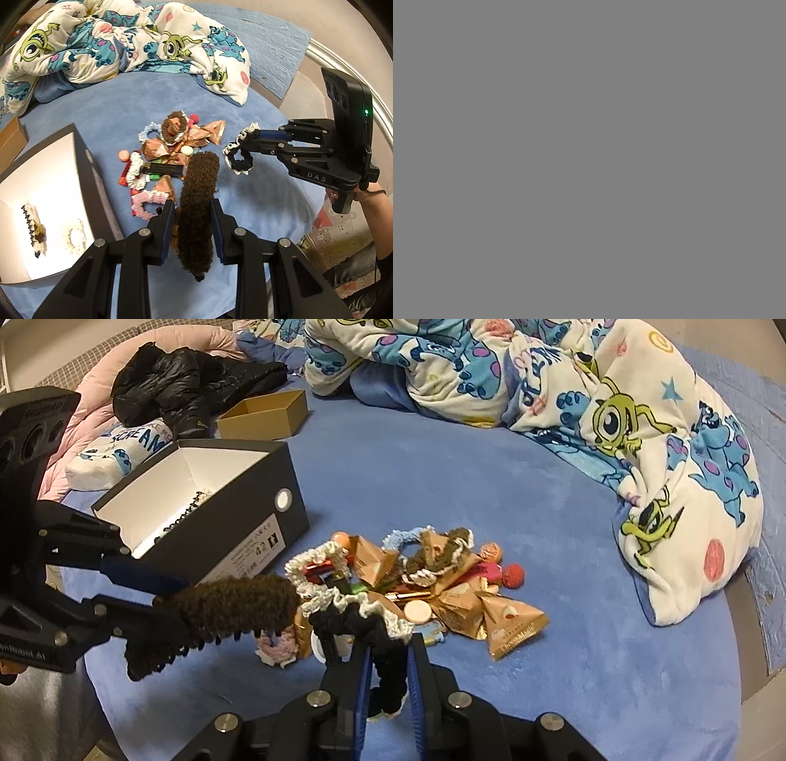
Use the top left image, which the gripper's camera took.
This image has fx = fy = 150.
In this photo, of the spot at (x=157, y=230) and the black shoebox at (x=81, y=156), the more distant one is the black shoebox at (x=81, y=156).
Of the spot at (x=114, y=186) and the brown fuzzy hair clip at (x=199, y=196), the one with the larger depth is the spot at (x=114, y=186).
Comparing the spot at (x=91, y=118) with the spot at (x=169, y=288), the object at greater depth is the spot at (x=91, y=118).
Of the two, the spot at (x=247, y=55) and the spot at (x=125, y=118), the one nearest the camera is the spot at (x=125, y=118).
